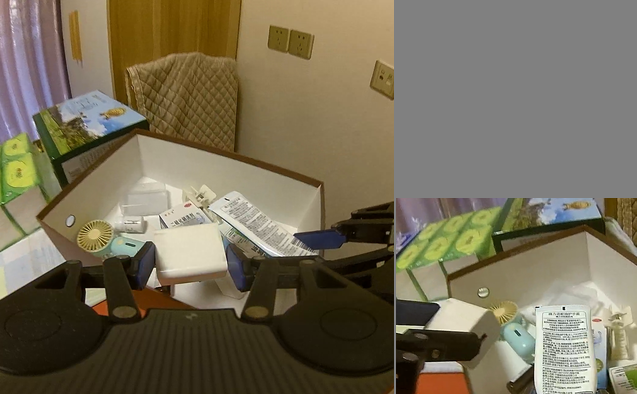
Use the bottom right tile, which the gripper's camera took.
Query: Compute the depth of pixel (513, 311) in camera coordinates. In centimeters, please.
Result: ~40.7 centimeters
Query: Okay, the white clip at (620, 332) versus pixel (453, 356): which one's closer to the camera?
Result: pixel (453, 356)
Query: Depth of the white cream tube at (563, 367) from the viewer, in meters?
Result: ~0.144 meters
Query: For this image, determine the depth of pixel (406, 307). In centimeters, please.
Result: ~18.3 centimeters
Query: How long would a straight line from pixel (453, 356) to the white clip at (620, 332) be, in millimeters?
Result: ~247 millimeters
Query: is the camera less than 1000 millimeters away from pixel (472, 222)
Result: yes
